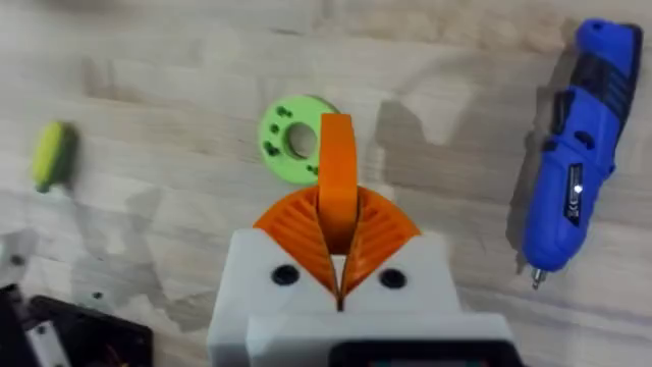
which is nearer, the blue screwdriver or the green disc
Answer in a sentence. That would be the blue screwdriver.
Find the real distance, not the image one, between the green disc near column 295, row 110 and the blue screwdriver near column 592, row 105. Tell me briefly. Somewhere around 252 millimeters.
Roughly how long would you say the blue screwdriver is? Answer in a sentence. It comes to about 203 millimeters.
